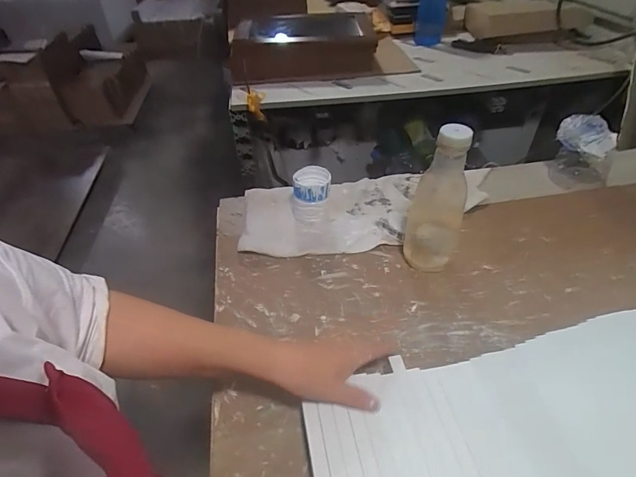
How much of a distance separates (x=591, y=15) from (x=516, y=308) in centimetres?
139.5

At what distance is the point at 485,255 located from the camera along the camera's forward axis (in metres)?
0.641

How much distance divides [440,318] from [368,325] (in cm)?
10.3

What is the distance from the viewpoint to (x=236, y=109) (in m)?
1.277

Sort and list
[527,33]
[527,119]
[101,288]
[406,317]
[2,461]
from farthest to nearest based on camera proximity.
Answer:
[527,119] > [527,33] > [406,317] > [101,288] > [2,461]

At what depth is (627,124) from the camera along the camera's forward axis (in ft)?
4.277

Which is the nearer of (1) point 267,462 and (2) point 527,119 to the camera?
(1) point 267,462

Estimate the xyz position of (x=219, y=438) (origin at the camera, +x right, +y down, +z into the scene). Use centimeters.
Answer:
(-11.0, 22.4, 43.6)

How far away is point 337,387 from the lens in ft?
1.337

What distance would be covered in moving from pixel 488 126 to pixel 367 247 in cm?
138.7

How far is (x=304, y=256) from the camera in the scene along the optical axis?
25.76 inches

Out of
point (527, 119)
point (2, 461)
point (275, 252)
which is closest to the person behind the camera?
point (2, 461)

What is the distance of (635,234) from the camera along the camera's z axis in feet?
2.158

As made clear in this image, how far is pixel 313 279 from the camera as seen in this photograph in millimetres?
618

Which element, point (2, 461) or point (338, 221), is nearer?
point (2, 461)

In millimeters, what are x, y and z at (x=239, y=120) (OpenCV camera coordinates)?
(-264, -400, 1317)

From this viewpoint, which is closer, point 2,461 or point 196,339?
point 2,461

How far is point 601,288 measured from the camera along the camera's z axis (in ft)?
1.917

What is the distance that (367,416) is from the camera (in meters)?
0.412

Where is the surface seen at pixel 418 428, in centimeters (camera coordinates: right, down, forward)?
(10.5, 19.9, 40.6)

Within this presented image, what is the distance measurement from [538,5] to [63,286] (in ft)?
6.929

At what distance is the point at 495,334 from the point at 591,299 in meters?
0.170

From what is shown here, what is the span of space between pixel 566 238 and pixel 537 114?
1.208m
